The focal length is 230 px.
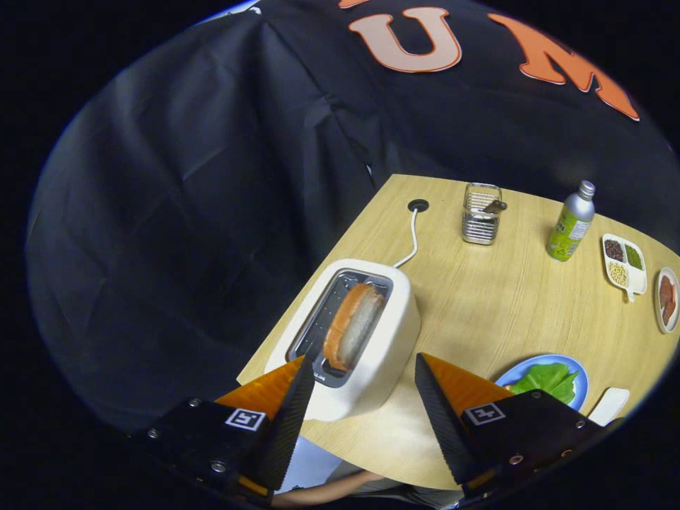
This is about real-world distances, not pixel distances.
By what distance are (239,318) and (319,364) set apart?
0.690 m

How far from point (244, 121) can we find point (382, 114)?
0.491 m

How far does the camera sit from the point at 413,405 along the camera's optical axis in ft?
0.913

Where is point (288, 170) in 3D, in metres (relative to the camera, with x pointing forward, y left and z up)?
(0.818, 0.200, 0.368)

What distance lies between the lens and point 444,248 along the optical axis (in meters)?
0.460

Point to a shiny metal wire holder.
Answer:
(482,214)

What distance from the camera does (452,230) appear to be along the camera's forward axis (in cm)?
48.2

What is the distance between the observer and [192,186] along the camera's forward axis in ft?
1.977

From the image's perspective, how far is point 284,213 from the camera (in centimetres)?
85.2

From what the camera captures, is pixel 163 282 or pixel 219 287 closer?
pixel 163 282

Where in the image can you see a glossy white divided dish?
[639, 280]

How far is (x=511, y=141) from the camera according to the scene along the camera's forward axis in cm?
43.5

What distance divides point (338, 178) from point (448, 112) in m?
0.536

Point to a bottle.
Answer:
(570, 225)

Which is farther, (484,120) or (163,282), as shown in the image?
(163,282)

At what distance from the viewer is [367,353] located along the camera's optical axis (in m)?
0.214

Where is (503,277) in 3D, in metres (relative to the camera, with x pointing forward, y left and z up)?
(0.359, -0.308, -0.046)

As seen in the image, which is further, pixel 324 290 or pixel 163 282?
pixel 163 282

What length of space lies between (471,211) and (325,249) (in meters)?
0.738

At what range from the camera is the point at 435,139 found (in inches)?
25.45

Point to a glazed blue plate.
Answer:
[581, 378]
